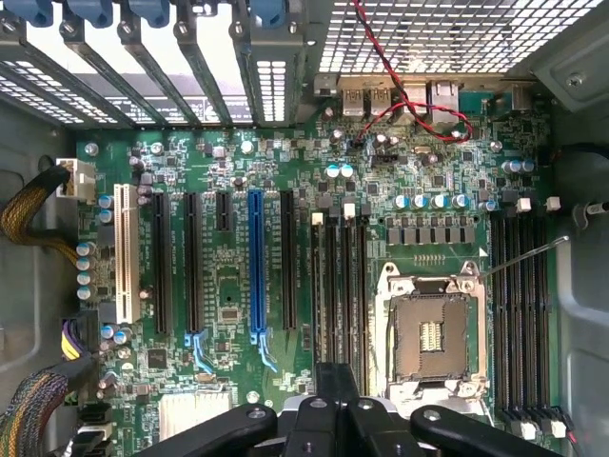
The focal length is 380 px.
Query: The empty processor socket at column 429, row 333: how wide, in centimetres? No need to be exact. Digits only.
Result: 5
